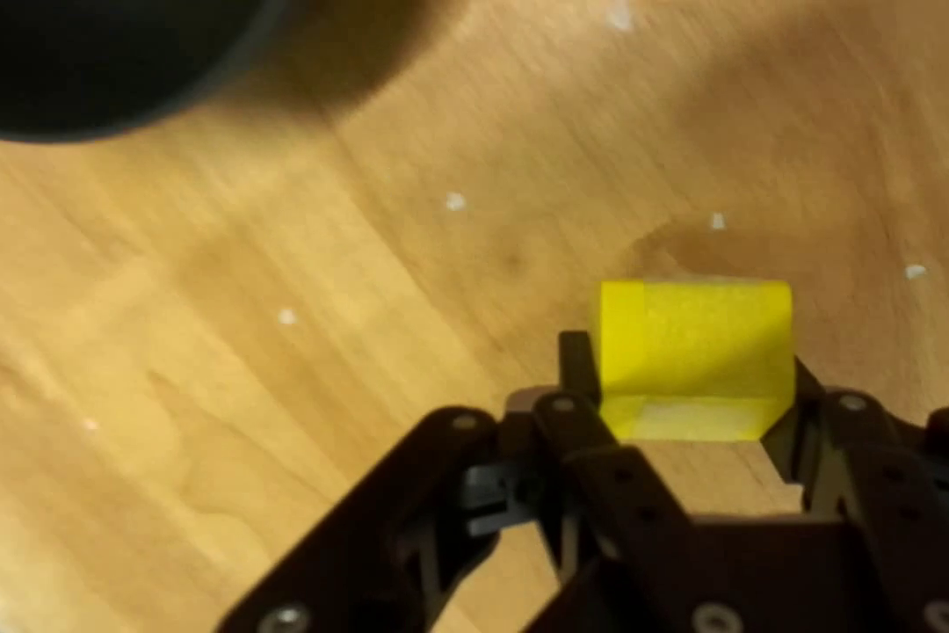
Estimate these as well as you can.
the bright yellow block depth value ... 0.140 m
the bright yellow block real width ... 0.043 m
